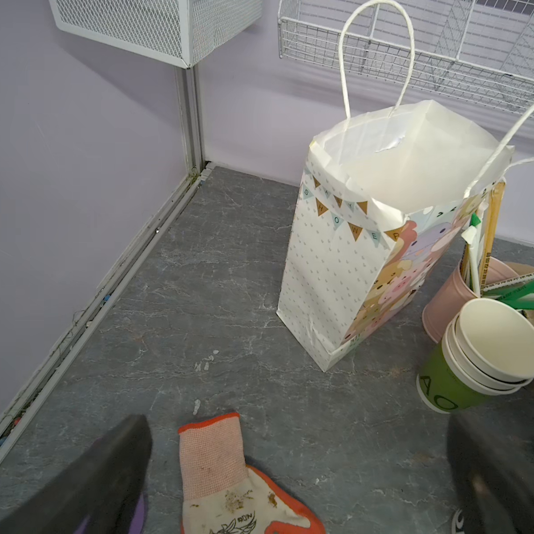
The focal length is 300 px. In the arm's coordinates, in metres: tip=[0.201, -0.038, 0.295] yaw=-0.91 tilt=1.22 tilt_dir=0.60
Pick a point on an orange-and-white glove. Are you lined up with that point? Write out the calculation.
Orange-and-white glove: pixel (223, 467)
Going straight down, the gripper lands at: (246, 518)
Error right in the picture ≈ -0.028 m
Error up in the picture ≈ 0.038 m
Picture right, in the arm's axes = (cos(yaw), sin(yaw)) = (cos(-0.91), sin(-0.91)) = (0.614, -0.790)
Picture up, in the arm's axes = (-sin(yaw), cos(yaw)) = (0.790, 0.614)
Move = error right × picture right + error up × picture up = -0.028 × (0.614, -0.790) + 0.038 × (0.790, 0.614) = (0.013, 0.045) m
Target = tip + move = (0.201, -0.038) + (0.013, 0.045) = (0.214, 0.007) m
Length of the move = √(0.013² + 0.045²) = 0.047 m
Lined up (within 0.02 m)? 0.047 ≥ 0.02, so no
